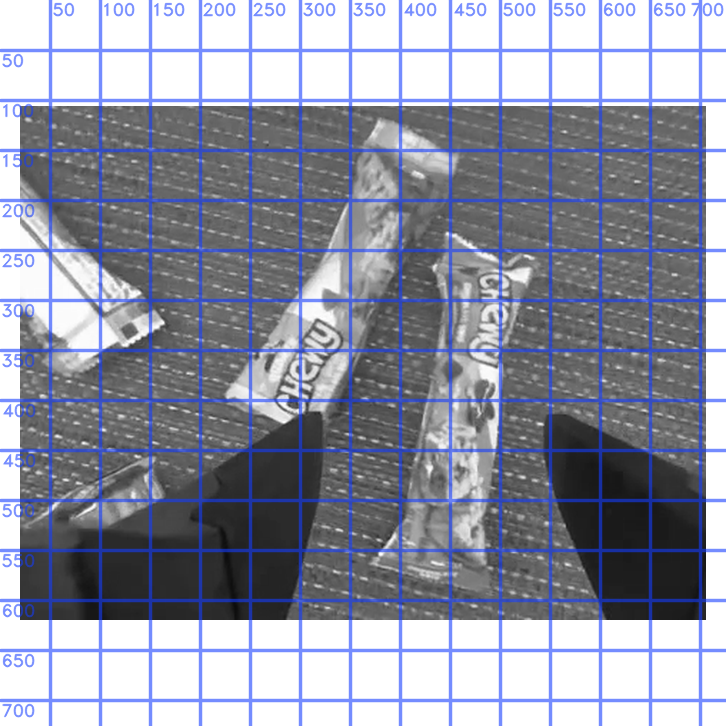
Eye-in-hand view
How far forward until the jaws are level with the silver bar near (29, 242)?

65 mm

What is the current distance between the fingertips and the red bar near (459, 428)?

41 mm

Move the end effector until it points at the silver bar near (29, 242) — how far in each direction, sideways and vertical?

left: 136 mm, then up: 39 mm

